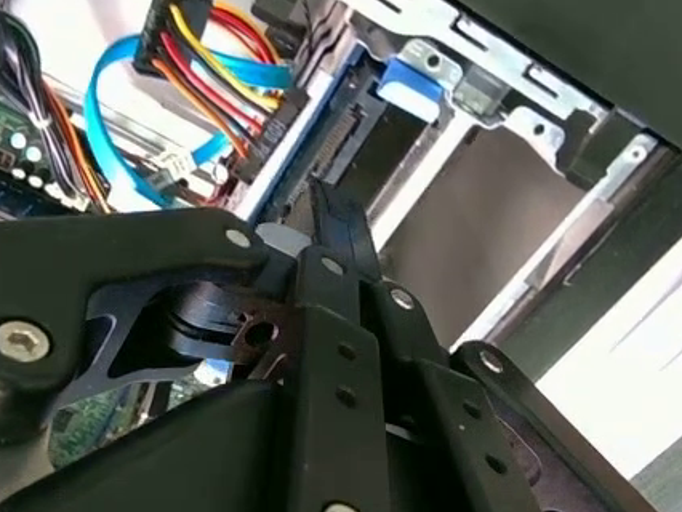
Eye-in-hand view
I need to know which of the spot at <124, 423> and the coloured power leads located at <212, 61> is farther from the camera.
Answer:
spot at <124, 423>
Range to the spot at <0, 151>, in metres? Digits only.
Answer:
0.308
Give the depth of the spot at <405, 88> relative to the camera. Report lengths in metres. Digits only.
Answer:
0.166
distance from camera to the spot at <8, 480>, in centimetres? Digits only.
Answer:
6.4
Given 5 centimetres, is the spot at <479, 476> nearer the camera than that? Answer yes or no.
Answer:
no
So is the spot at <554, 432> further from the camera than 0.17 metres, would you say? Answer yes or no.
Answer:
no
